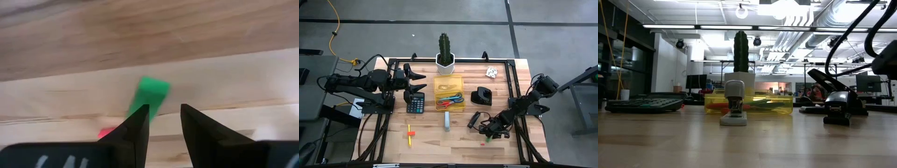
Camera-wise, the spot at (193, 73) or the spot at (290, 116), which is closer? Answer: The spot at (193, 73)
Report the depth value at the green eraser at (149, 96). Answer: Roughly 4.6 inches
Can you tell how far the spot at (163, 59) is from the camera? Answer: Roughly 3.7 inches
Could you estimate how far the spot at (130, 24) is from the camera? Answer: Roughly 3.2 inches
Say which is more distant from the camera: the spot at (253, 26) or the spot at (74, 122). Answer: The spot at (74, 122)
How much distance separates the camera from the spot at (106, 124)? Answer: Roughly 5.8 inches
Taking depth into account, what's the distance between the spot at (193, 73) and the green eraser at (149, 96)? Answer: Roughly 1.5 inches
